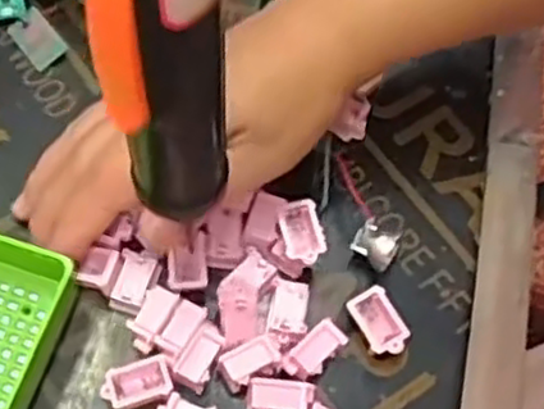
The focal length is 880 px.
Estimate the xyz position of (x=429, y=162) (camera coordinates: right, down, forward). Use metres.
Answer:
(0.079, -0.021, 0.448)

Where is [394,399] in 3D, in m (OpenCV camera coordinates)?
(0.055, 0.088, 0.396)

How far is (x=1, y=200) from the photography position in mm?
419

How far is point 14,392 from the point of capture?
0.377 meters

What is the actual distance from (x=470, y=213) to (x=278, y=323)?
114 millimetres

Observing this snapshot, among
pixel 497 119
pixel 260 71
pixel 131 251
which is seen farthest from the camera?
pixel 497 119

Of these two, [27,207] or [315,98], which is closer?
[315,98]

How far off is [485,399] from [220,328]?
124 millimetres

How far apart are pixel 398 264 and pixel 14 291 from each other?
0.593ft

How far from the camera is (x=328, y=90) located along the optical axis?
374mm

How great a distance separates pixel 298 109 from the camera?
1.212 feet

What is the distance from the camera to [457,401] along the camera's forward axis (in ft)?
1.304

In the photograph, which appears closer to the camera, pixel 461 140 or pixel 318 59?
pixel 318 59

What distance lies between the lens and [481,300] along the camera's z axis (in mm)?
416

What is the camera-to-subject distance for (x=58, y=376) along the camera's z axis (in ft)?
1.271

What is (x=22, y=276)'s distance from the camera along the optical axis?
395 mm

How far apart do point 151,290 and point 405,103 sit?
0.167 m

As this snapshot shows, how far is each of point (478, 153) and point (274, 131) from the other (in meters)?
0.132

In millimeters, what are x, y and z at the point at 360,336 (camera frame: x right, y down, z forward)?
(40, 60, 400)

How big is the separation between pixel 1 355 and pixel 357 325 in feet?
0.525

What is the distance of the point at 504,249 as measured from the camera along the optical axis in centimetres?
42.3

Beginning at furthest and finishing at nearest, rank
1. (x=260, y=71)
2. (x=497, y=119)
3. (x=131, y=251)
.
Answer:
(x=497, y=119)
(x=131, y=251)
(x=260, y=71)

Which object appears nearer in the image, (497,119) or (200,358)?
(200,358)
